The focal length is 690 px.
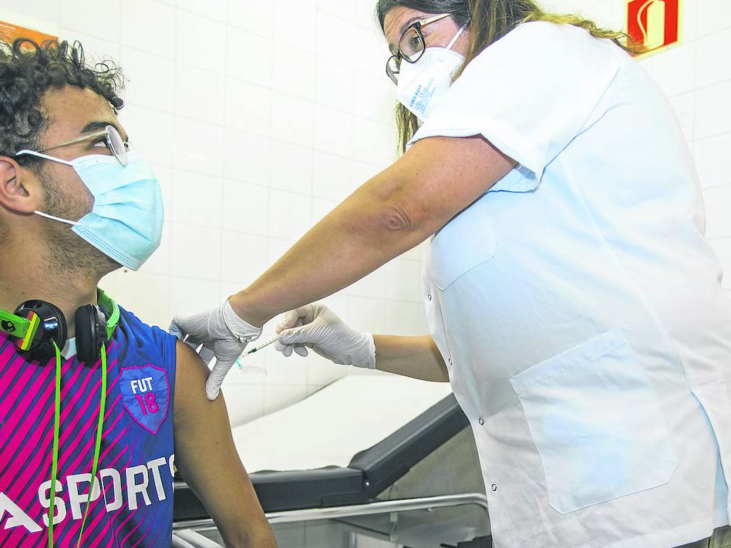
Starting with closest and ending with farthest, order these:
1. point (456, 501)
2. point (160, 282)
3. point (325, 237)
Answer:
point (325, 237) → point (456, 501) → point (160, 282)

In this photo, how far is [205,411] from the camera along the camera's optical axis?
127cm

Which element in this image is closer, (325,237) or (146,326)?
(325,237)

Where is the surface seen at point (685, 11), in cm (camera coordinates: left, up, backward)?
(-123, 102, -282)

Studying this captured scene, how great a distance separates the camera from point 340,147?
3.05m

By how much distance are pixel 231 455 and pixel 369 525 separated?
3.39 ft

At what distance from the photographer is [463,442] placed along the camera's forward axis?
2.25m

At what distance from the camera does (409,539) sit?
2.04 meters

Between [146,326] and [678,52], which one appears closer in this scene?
[146,326]

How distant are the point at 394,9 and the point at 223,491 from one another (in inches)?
37.9

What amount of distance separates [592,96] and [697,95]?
201cm

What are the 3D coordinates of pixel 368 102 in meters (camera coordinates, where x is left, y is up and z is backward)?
(-0.01, 0.77, -3.17)

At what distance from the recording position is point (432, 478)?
2.15m

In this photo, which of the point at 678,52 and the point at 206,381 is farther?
the point at 678,52

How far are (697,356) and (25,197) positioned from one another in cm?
106

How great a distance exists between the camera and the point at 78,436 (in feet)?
3.43

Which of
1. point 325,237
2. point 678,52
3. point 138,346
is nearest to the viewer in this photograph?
point 325,237

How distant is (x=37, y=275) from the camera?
43.9 inches

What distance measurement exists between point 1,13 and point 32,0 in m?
0.12

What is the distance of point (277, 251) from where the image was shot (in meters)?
2.78

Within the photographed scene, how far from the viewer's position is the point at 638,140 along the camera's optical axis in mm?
1039

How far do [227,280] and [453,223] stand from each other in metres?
1.65

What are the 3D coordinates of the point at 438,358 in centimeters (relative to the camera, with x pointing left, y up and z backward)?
(-16, -19, -153)
